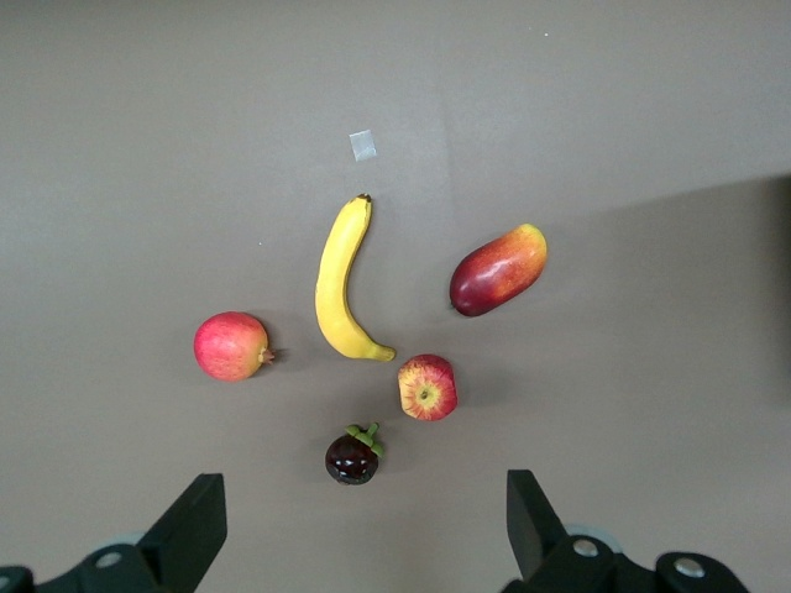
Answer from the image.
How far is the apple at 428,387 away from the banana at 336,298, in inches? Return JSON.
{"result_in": 5.4}
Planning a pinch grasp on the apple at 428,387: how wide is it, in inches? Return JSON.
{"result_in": 2.4}
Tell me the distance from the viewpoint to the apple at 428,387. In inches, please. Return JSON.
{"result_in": 20.0}
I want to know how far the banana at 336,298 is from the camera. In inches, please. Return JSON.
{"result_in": 20.6}
